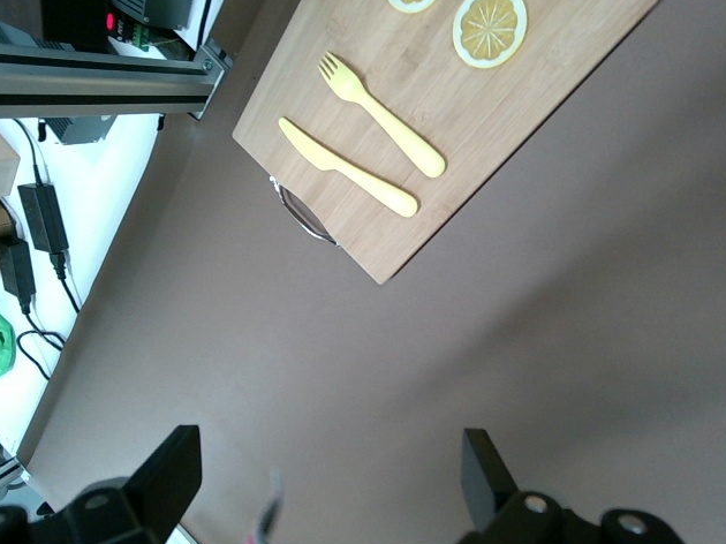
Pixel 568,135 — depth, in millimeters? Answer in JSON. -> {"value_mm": 371}
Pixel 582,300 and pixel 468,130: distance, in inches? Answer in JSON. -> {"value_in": 7.4}
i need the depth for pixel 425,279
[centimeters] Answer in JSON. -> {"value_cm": 46.9}
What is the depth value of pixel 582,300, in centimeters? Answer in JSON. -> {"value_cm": 40.9}
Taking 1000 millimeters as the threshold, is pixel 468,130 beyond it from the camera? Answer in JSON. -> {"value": false}
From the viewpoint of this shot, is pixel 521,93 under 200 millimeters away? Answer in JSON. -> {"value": false}
